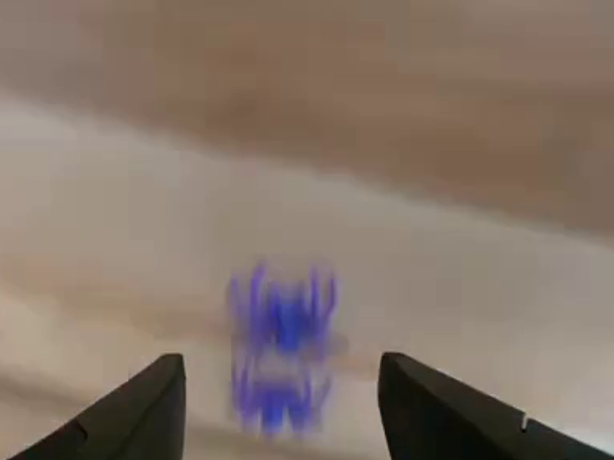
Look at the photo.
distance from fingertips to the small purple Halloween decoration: 2 centimeters
